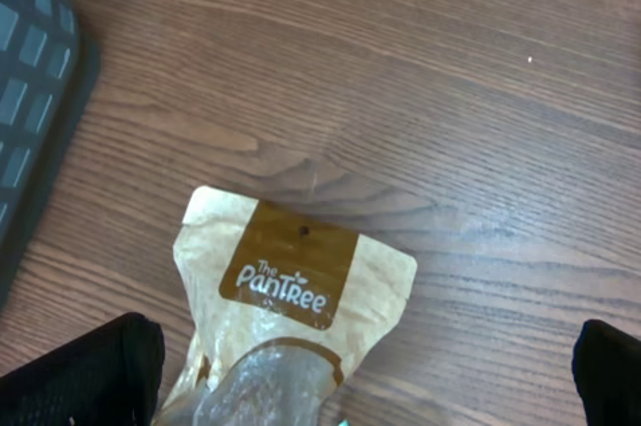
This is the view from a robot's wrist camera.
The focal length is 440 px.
What lateral offset separates the brown Pantree pouch from the gripper's fingertips?
Left by 3.7 centimeters.
Would the hand remain short of the brown Pantree pouch following a 6 centimeters forward move along its axis?
Yes.
